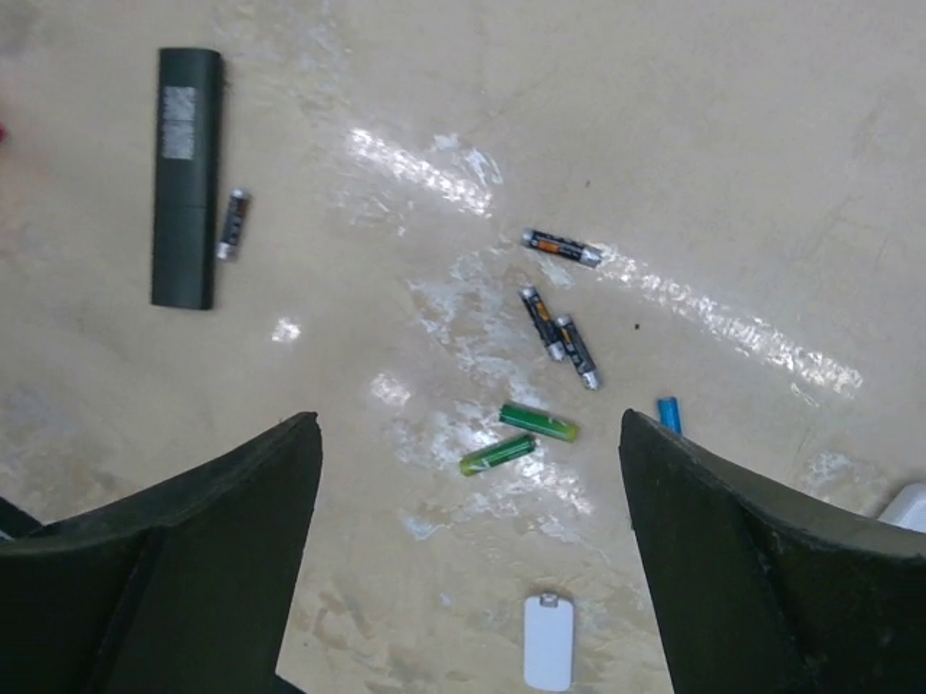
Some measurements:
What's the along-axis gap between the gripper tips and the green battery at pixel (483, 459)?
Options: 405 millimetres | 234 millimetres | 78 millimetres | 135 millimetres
78 millimetres
